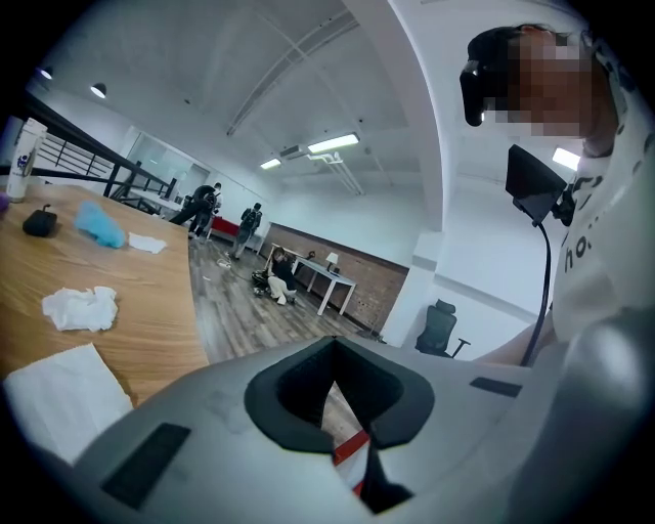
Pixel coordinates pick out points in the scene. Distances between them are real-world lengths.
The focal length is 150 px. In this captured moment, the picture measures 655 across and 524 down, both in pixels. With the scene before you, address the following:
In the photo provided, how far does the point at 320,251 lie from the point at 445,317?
307.9cm

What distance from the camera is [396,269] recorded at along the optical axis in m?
2.81

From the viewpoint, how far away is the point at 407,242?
8.995 ft

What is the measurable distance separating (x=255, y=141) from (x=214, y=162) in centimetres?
153.5

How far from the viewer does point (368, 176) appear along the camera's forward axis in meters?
3.37

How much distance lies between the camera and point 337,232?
3.75 metres

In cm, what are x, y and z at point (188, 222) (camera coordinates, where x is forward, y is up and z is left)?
(406.9, 132.2, 484.5)

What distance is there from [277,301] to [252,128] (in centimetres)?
470.9

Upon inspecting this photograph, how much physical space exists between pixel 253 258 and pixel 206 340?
12.895 feet

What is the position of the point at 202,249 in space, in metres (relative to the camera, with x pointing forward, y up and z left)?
(2.896, 0.277, 2.926)

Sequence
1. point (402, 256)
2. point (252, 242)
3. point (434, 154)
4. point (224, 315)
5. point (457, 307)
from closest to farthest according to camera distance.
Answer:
point (434, 154) < point (224, 315) < point (457, 307) < point (402, 256) < point (252, 242)

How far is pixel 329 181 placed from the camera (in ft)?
14.04

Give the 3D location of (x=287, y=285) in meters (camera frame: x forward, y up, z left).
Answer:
(2.520, -0.397, 0.746)

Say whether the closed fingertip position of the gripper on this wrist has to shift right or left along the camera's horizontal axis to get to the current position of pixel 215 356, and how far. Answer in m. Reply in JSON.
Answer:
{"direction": "left", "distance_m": 0.833}

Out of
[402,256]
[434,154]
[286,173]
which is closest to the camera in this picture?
[434,154]

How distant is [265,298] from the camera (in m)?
2.30

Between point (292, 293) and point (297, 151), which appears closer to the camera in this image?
point (292, 293)

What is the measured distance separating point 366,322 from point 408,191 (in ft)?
9.42

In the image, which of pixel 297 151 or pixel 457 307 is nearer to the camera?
pixel 457 307

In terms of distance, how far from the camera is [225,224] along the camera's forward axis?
4453 millimetres

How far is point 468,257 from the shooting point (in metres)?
2.01

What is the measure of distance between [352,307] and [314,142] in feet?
11.19

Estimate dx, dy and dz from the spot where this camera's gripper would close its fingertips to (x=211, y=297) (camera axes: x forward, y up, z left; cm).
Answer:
(139.9, -36.4, 140.4)

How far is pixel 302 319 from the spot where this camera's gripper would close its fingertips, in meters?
2.26

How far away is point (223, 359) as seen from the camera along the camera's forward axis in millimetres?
862

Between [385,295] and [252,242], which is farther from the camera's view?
[252,242]

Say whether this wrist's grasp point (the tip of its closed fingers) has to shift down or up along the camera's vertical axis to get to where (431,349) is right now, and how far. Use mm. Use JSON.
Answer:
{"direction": "down", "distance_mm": 1177}
